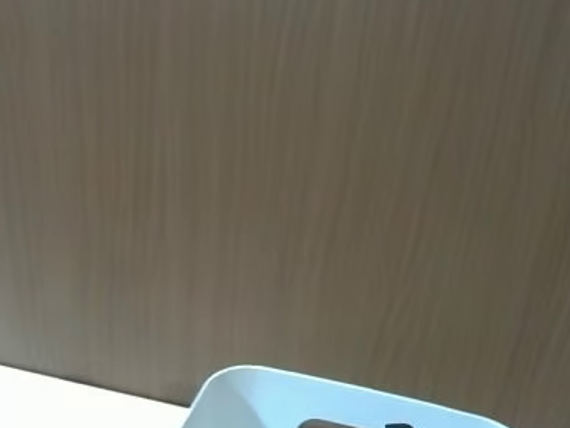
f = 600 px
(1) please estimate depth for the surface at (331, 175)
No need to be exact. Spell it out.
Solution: Forty-two centimetres.
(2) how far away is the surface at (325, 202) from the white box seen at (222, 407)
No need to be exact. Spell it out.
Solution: Sixteen centimetres.
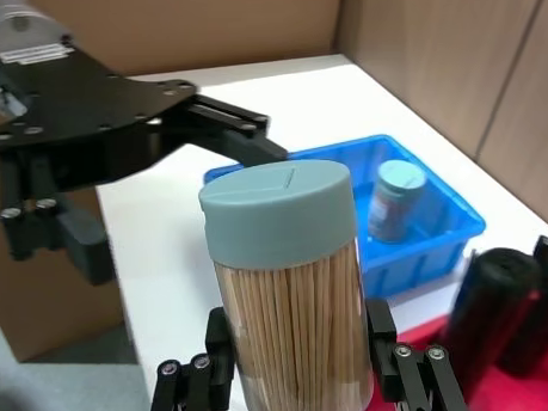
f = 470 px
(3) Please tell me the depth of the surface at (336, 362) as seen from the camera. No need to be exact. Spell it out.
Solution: Fourteen centimetres.
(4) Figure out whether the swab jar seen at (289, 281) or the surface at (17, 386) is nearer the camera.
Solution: The swab jar seen at (289, 281).
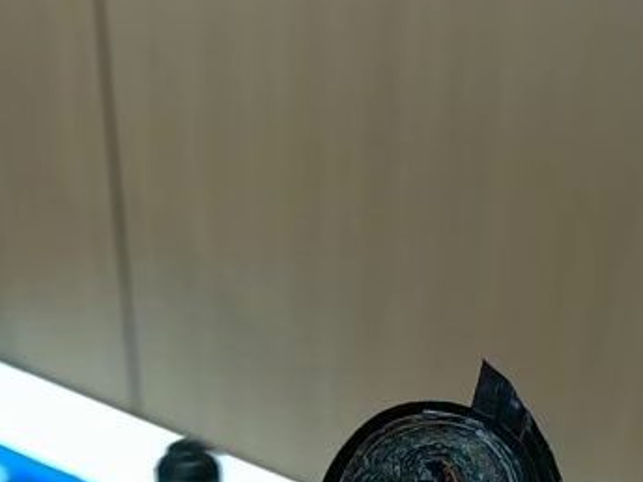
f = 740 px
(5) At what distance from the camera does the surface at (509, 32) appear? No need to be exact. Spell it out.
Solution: Forty-four centimetres.
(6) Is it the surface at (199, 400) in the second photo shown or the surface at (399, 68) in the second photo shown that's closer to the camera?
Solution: The surface at (199, 400) in the second photo shown.
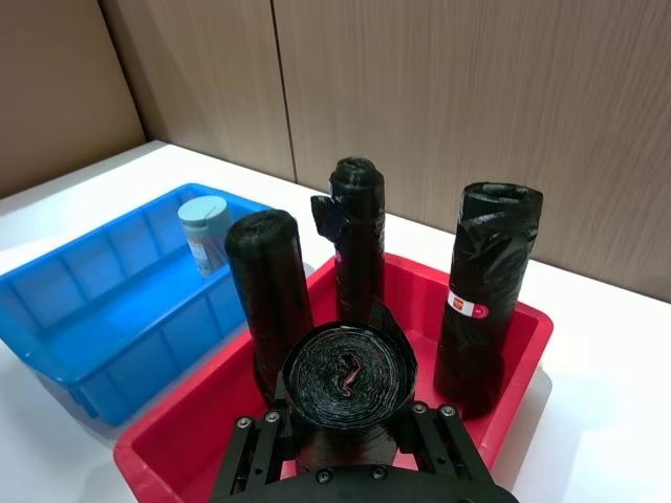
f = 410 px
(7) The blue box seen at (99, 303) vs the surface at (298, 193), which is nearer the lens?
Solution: The blue box seen at (99, 303).
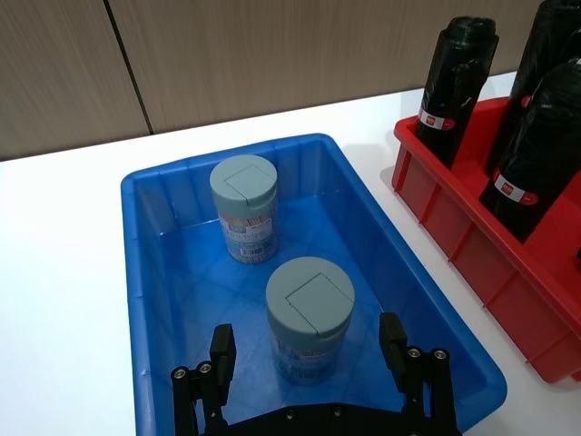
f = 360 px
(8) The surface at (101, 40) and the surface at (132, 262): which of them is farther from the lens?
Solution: The surface at (101, 40).
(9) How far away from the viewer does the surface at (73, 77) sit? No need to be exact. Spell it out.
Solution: Thirty-six centimetres.
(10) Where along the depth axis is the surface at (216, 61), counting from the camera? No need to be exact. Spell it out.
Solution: Forty centimetres.
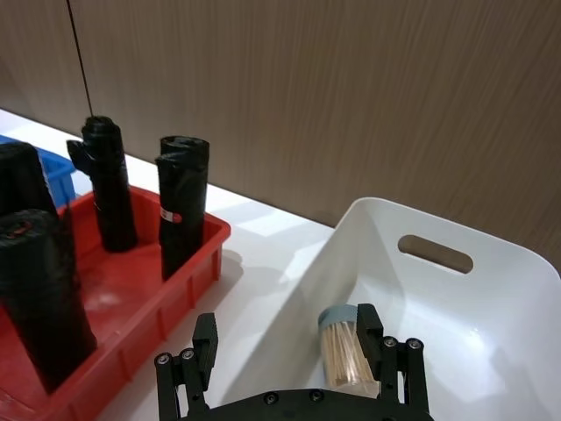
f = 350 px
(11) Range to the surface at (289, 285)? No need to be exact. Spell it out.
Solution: Forty-two centimetres.
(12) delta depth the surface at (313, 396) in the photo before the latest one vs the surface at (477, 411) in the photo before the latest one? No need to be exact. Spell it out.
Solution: Seven centimetres.
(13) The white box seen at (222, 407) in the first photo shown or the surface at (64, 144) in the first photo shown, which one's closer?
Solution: The white box seen at (222, 407) in the first photo shown.
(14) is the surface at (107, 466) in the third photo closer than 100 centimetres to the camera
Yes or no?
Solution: Yes.
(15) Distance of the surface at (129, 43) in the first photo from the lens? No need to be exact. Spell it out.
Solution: Forty-one centimetres.
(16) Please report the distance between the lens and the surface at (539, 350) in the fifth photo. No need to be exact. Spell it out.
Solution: Twenty-four centimetres.
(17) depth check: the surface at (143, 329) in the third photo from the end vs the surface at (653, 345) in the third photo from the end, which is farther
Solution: The surface at (653, 345) in the third photo from the end.
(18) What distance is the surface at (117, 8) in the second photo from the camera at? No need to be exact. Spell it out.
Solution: Sixty-nine centimetres.
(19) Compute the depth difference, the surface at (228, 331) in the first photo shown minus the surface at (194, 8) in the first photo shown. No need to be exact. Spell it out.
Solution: Eight centimetres.
